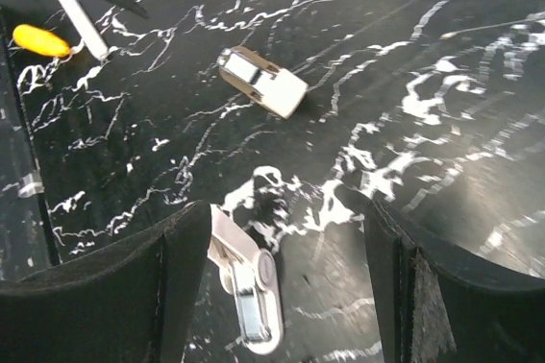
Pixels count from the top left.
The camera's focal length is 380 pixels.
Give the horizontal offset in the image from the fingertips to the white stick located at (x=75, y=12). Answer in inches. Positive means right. -7.8
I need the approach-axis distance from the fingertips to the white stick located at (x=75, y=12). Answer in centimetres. 24.1
